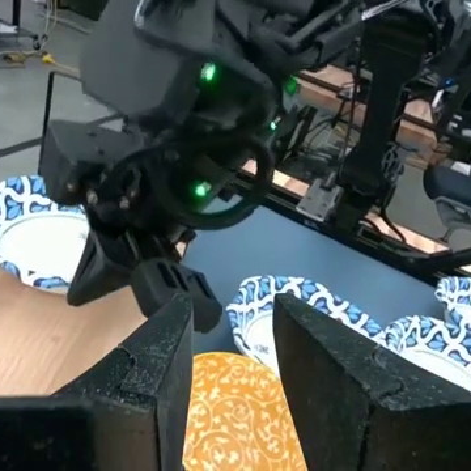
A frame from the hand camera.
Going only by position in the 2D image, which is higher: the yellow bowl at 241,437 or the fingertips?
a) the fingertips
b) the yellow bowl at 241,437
a
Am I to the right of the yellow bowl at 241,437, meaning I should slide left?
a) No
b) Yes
a
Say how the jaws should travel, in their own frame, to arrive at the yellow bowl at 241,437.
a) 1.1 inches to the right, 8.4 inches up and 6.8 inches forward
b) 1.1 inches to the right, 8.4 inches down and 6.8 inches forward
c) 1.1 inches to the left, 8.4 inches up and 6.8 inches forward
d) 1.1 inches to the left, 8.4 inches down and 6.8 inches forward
b
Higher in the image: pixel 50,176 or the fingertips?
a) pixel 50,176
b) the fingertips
a
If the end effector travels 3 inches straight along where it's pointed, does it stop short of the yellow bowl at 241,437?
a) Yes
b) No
a
